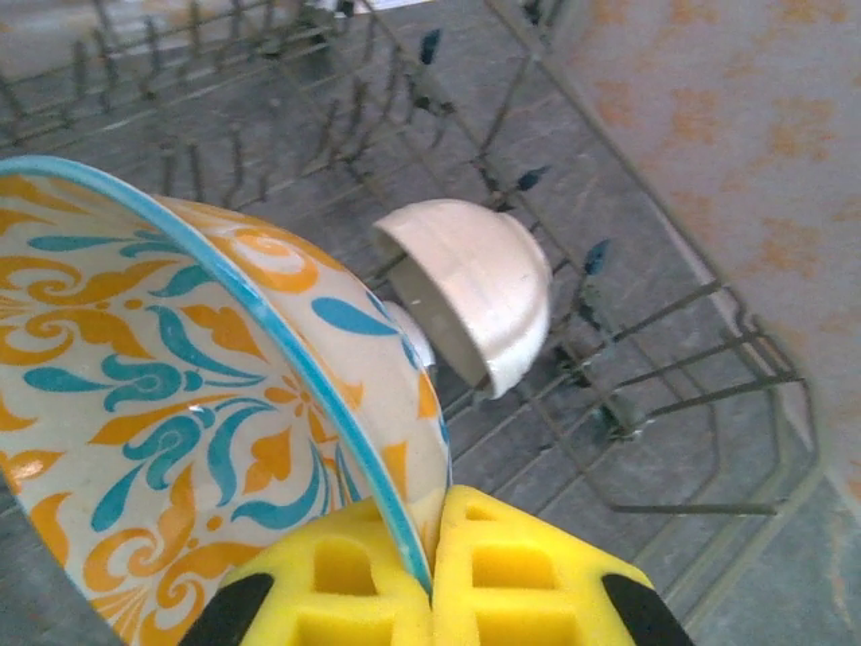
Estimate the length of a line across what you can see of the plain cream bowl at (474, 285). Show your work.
Physical size ≈ 9.8 cm
Opposite edges: (418, 202), (533, 360)
Size in the image = sqrt((533 - 418)^2 + (360 - 202)^2) = 195 px
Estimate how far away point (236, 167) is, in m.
0.381
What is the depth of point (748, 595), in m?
0.358
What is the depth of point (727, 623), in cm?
34.8
